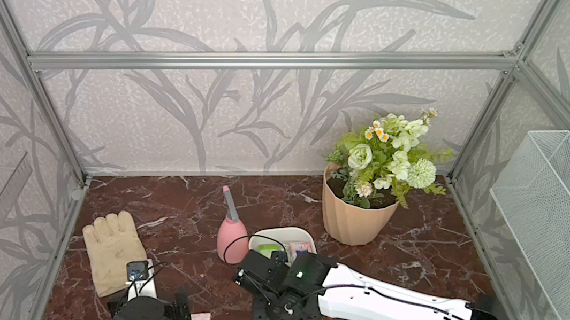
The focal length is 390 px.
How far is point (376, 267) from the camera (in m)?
1.02
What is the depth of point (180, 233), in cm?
109.2
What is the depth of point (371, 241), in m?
1.07
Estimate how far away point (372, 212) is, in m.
0.93
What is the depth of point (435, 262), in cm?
103.4
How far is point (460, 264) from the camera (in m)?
1.03
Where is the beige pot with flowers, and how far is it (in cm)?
(358, 205), 92.4 cm
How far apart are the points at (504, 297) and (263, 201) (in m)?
0.69
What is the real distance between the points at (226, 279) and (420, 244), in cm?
53.2
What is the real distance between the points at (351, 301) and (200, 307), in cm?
52.2
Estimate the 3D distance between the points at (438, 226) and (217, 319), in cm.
66.8
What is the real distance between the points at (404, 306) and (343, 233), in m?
0.53
